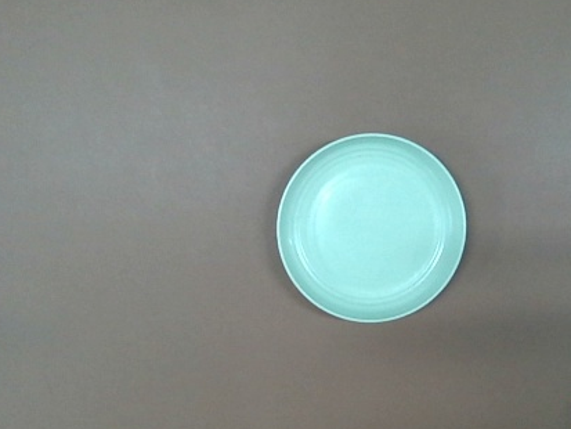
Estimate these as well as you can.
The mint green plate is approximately eight inches in width.
